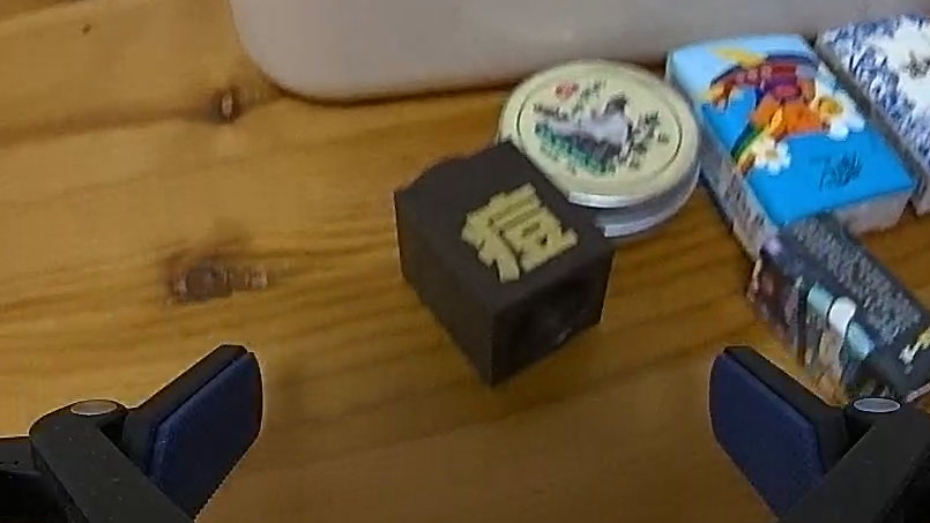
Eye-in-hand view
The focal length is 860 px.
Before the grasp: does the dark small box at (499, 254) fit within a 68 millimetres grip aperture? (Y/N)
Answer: Y
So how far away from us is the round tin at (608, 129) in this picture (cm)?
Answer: 21.9 centimetres
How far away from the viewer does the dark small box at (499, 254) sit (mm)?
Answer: 178 millimetres
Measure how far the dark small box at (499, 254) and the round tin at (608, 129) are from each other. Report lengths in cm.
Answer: 5.7 centimetres
